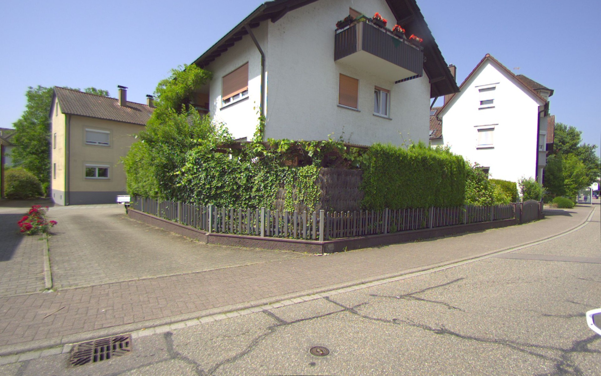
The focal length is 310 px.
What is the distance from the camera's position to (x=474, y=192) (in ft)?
39.4

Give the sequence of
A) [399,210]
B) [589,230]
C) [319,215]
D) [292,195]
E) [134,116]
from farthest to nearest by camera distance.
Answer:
1. [134,116]
2. [589,230]
3. [399,210]
4. [292,195]
5. [319,215]

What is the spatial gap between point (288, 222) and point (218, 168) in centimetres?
239

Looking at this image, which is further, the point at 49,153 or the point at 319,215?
the point at 49,153

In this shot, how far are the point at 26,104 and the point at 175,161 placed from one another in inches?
1447

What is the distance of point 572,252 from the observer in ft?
25.2

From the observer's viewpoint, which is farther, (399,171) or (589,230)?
(589,230)

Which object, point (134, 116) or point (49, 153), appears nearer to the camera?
point (134, 116)

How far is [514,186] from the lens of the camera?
62.7ft

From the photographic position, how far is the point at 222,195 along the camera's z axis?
8100 mm

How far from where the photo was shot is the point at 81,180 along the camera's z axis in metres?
25.2

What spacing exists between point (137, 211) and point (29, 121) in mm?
32843

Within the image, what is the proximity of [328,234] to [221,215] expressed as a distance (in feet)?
8.95

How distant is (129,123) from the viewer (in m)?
27.8

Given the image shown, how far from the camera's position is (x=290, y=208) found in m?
7.37

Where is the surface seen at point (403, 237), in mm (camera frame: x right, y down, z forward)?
(2840, 1273, 8729)

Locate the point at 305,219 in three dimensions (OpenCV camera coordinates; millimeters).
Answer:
(71, 644, 7195)

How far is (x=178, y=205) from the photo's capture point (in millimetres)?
9340

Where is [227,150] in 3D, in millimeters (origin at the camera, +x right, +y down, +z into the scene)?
(-2342, -1185, 9572)

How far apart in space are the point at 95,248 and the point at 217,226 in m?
2.71

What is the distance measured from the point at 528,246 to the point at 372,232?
14.6ft

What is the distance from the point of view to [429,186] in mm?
9588

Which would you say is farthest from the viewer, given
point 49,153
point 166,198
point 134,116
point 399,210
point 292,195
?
point 49,153
